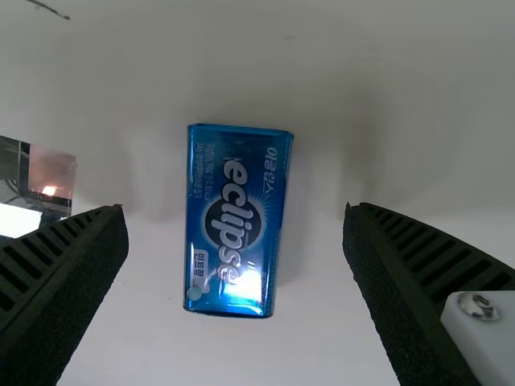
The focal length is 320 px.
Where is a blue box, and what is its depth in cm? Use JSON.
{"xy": [238, 165], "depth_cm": 11.5}
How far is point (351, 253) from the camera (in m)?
0.109
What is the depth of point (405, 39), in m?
0.121
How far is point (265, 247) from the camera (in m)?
0.122
